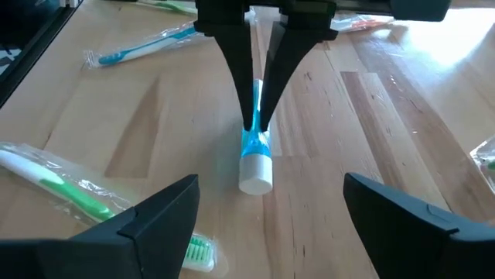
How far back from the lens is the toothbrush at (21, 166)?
Roughly 17.1 centimetres from the viewpoint.
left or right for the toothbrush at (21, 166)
left
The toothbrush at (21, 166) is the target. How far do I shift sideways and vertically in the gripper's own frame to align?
Go 17.1 centimetres to the left and 2.2 centimetres down.
